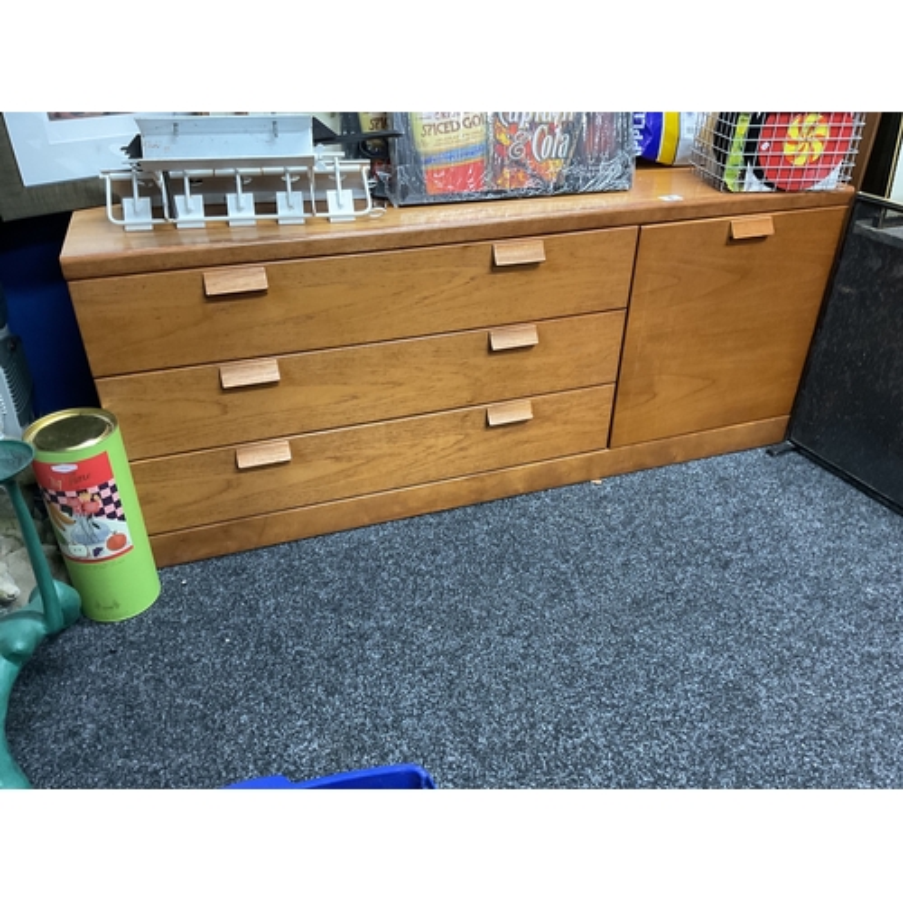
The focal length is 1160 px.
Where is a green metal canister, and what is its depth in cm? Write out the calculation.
Pixel: (94, 512)
Endpoints: (64, 410), (127, 618)
Apparent span = sqrt((127 - 64)**2 + (618 - 410)**2) = 217 px
True span ~ 36.4 cm
Depth = focal length * true span / apparent span = 1160 * 36.4 / 217 = 194.6 cm
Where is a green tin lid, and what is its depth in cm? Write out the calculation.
Pixel: (71, 430)
Endpoints: (24, 437), (114, 421)
Apparent span = sqrt((114 - 24)**2 + (437 - 421)**2) = 91 px
True span ~ 15.3 cm
Depth = focal length * true span / apparent span = 1160 * 15.3 / 91 = 195.0 cm
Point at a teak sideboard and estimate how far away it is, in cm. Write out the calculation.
Pixel: (441, 353)
Endpoints: (100, 396), (820, 298)
Apparent span = sqrt((820 - 100)**2 + (396 - 298)**2) = 727 px
True span ~ 134.0 cm
Depth = focal length * true span / apparent span = 1160 * 134.0 / 727 = 213.8 cm
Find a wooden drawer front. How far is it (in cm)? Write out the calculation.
Pixel: (345, 298)
Endpoints: (80, 325), (627, 266)
Apparent span = sqrt((627 - 80)**2 + (325 - 266)**2) = 550 px
True span ~ 95.2 cm
Depth = focal length * true span / apparent span = 1160 * 95.2 / 550 = 200.8 cm
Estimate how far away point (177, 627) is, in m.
2.03
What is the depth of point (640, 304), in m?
2.21
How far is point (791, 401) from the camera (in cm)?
250.9
